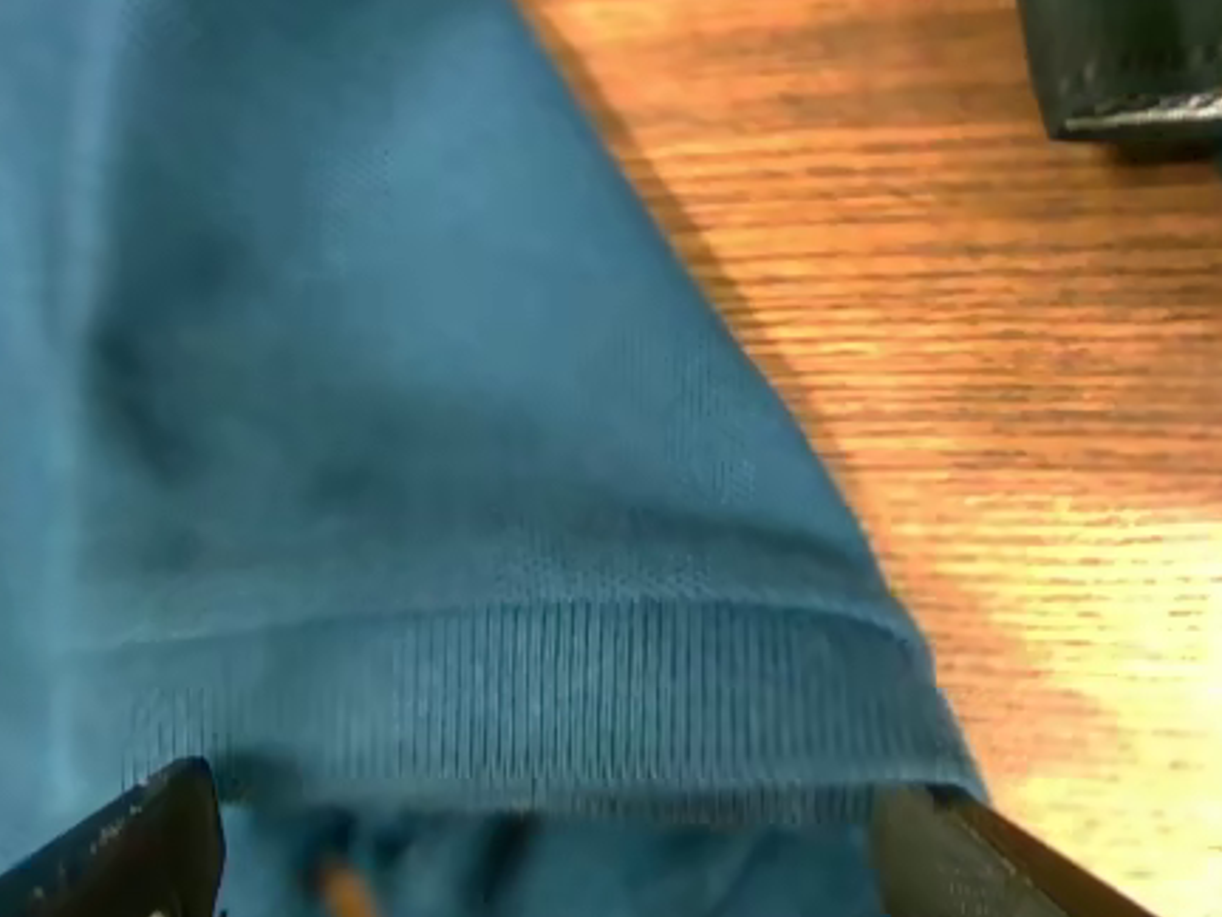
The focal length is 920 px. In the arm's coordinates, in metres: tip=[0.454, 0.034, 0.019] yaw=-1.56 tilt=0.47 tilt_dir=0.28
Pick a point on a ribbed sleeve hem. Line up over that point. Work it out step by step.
Ribbed sleeve hem: pixel (521, 706)
Spot straight below the gripper: (578, 772)
Offset right in the picture ≈ -0.007 m
Offset up in the picture ≈ 0.007 m
Picture right, in the arm's axes = (cos(yaw), sin(yaw)) = (cos(-1.56), sin(-1.56)) = (0.011, -1.000)
Picture up, in the arm's axes = (-sin(yaw), cos(yaw)) = (1.000, 0.011)
Move = offset right × picture right + offset up × picture up = -0.007 × (0.011, -1.000) + 0.007 × (1.000, 0.011) = (0.007, 0.007) m
New position = tip + move = (0.454, 0.034) + (0.007, 0.007) = (0.461, 0.041) m
Distance to move = √(0.007² + 0.007²) = 0.010 m
Lined up before the move (within 0.02 m)? 0.010 < 0.02, so yes
